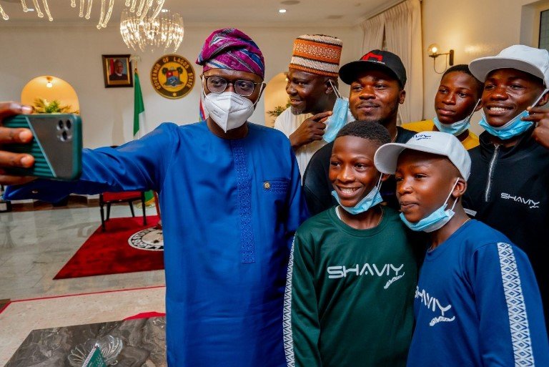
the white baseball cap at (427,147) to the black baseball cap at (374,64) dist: 48 cm
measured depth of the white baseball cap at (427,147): 128 cm
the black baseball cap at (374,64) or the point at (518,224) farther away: The black baseball cap at (374,64)
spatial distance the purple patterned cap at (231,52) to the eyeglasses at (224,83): 9 cm
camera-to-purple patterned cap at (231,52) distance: 142 cm
